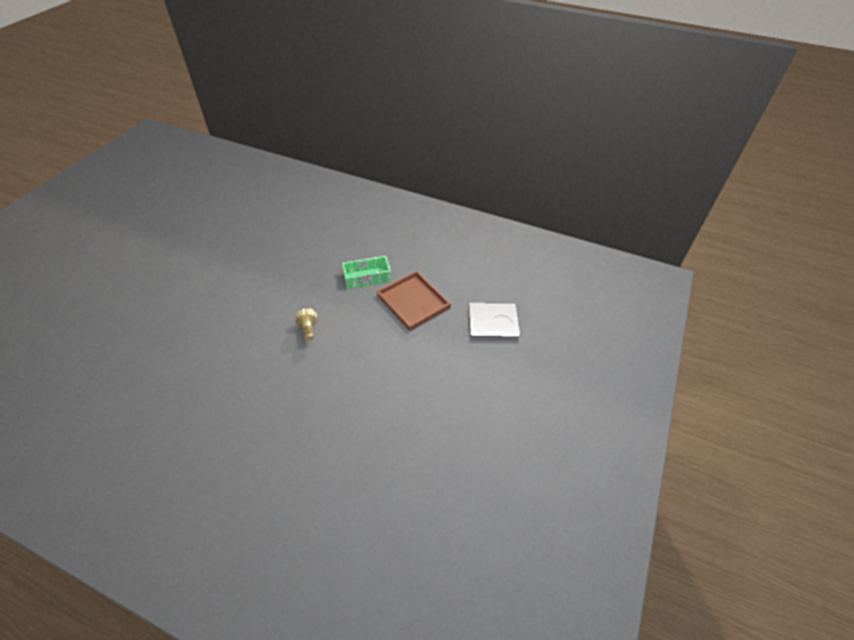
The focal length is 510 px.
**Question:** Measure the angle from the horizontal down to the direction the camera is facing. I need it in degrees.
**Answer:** 50

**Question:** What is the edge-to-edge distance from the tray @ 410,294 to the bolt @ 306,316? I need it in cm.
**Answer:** 12.1

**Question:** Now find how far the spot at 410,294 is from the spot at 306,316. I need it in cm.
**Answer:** 20.1

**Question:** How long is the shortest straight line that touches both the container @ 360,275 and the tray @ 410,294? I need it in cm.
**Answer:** 1.6

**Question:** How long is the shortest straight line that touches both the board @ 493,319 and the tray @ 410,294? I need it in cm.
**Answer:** 3.4

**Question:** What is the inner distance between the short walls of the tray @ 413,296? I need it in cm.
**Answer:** 10.1

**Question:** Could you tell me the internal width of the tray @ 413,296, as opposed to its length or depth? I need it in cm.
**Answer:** 8.7

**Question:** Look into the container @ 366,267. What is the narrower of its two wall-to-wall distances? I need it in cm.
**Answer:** 3.8

